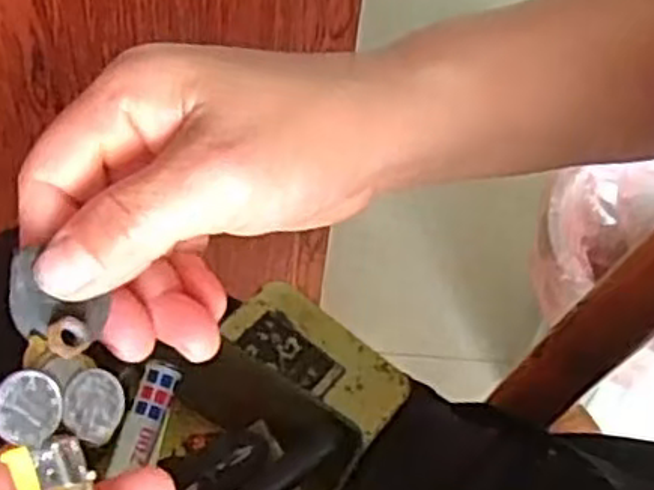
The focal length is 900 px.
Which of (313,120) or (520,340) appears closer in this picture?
(313,120)

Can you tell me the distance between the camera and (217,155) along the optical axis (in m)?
0.226

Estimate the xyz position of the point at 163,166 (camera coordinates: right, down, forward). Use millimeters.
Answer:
(-42, -20, 228)

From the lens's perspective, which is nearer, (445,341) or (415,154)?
(415,154)

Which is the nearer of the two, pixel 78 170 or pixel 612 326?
pixel 78 170

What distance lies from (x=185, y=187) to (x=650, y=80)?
0.579 ft

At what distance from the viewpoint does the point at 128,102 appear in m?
0.239

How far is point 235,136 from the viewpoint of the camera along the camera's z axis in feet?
0.750

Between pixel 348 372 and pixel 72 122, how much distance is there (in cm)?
24.2

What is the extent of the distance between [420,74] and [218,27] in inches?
13.60

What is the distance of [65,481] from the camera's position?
22.4cm

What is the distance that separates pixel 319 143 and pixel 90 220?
0.207 ft

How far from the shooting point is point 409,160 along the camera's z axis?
0.265m

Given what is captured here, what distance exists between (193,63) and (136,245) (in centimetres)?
5.2

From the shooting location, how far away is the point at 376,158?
0.253 meters

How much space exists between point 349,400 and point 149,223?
23.5 centimetres

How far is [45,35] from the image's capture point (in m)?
0.576

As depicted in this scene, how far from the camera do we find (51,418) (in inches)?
8.97

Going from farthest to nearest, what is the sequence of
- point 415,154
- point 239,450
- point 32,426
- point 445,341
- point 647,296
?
1. point 445,341
2. point 647,296
3. point 239,450
4. point 415,154
5. point 32,426

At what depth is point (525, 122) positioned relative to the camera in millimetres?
291

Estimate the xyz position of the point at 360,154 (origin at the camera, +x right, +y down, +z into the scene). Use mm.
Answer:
(9, -25, 248)

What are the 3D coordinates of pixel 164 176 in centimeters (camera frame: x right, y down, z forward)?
(-4.1, -1.7, 22.7)

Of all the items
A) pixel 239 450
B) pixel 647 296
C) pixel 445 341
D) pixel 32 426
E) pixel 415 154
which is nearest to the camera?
pixel 32 426
